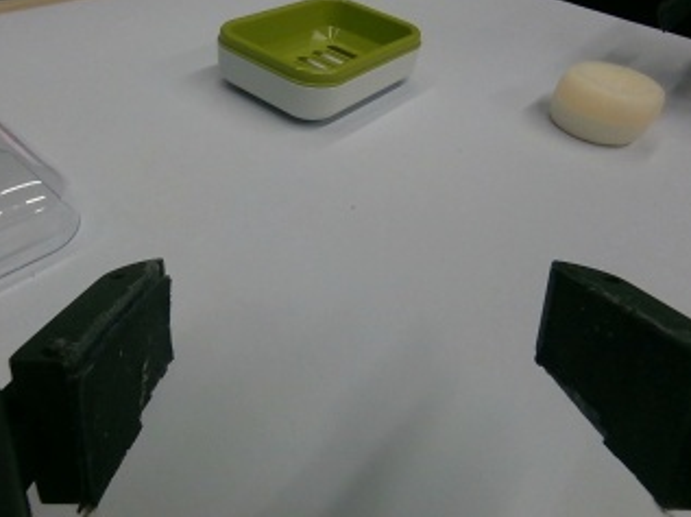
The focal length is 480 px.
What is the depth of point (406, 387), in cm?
18.2
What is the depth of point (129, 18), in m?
0.381
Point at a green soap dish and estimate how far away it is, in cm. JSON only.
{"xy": [314, 53], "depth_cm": 35.3}
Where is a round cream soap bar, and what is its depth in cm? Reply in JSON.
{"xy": [607, 97], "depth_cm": 30.7}
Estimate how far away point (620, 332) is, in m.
0.076
